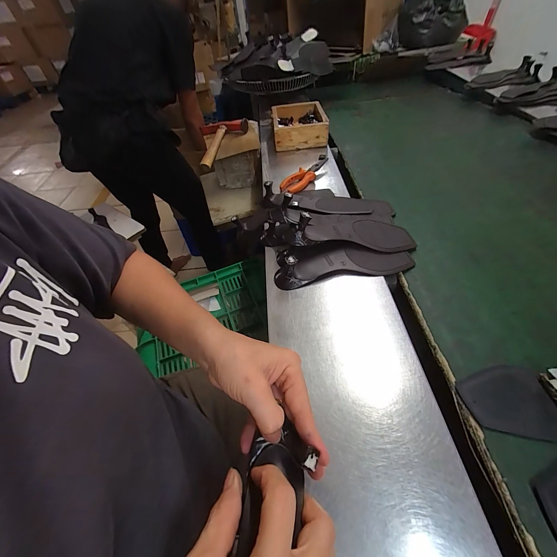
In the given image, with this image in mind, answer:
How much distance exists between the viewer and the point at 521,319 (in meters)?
0.390

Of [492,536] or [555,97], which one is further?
[555,97]

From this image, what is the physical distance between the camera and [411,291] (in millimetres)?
432

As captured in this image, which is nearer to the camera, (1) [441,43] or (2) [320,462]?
(2) [320,462]

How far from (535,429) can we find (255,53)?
1.431 meters

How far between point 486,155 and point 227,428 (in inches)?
34.16

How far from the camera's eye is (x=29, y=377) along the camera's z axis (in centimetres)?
15.6

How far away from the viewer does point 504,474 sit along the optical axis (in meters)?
0.277

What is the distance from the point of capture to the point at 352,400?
317 mm

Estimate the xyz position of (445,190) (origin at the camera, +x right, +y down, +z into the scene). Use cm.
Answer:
(38.6, -20.3, 60.3)

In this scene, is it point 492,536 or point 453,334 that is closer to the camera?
point 492,536

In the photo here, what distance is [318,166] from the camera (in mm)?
657

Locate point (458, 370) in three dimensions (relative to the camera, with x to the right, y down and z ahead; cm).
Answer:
(24.0, 12.3, 34.8)

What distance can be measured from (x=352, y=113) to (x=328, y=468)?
115.9 centimetres

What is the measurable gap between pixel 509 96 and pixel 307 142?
0.702 m

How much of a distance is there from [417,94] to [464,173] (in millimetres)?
673

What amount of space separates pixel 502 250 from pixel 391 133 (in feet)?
1.764

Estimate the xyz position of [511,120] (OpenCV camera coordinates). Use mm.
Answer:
(708, -480, 792)

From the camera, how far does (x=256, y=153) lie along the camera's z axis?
785 mm

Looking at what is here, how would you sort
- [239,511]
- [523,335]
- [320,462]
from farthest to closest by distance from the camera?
[523,335] > [320,462] > [239,511]

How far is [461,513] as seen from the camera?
0.248 metres

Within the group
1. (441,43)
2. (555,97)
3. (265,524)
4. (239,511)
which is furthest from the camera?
(441,43)

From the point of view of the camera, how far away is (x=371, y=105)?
1.103m
